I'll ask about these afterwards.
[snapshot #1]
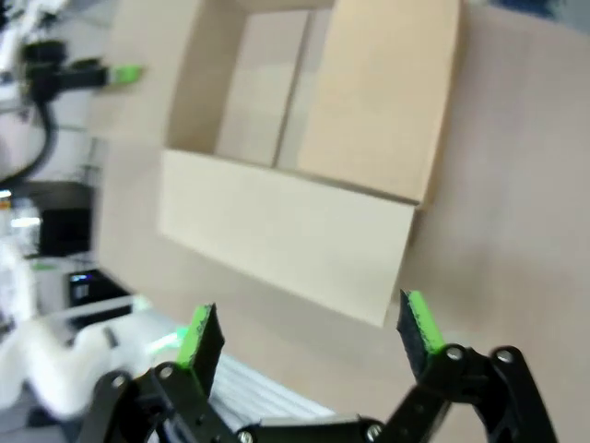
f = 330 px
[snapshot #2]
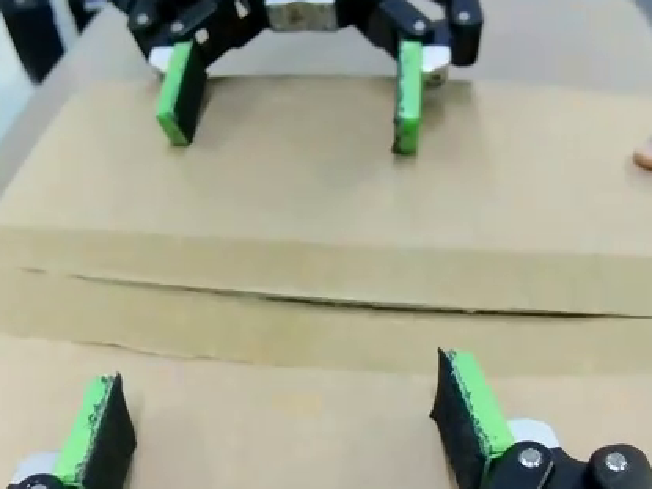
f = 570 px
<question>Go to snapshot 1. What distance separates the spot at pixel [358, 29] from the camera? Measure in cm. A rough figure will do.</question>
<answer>roughly 28 cm</answer>
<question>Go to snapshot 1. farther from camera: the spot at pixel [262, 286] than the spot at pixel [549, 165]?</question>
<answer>yes</answer>
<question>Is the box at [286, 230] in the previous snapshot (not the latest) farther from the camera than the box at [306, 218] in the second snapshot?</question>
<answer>yes</answer>
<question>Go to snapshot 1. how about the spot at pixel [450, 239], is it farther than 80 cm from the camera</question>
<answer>no</answer>
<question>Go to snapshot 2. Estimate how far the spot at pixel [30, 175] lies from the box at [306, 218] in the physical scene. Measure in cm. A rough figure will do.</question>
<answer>roughly 12 cm</answer>
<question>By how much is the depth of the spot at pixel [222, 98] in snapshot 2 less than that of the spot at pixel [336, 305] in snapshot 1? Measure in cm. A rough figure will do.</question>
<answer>9 cm</answer>
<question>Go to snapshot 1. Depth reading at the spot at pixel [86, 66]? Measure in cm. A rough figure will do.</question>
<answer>roughly 34 cm</answer>
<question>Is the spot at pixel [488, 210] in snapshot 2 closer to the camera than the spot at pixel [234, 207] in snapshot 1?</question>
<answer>yes</answer>
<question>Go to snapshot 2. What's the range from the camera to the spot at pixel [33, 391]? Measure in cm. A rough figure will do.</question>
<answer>roughly 14 cm</answer>
